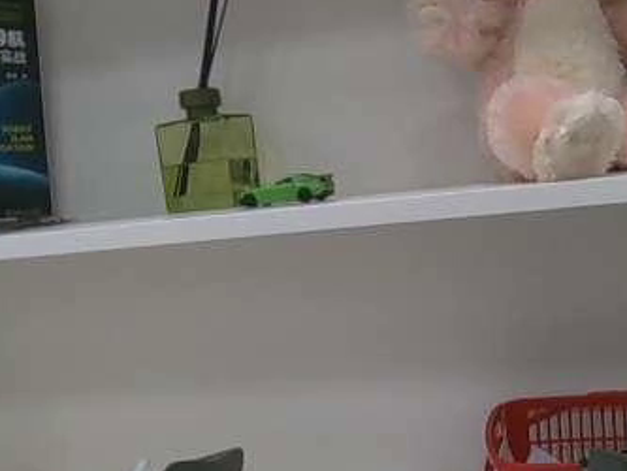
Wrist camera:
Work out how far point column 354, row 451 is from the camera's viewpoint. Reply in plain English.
Depth: 31.8 cm.
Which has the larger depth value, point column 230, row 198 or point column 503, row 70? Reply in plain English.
The more distant is point column 230, row 198.
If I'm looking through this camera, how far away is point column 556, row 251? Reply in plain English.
Close to 28.9 cm.
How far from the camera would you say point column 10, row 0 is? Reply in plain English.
Point column 10, row 0 sits about 31.2 cm away.
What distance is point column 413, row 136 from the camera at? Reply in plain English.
I'd say 29.5 cm.
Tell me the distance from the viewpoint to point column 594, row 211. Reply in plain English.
28.4 cm.
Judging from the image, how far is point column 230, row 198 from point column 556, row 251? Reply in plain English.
The distance is about 12.9 cm.
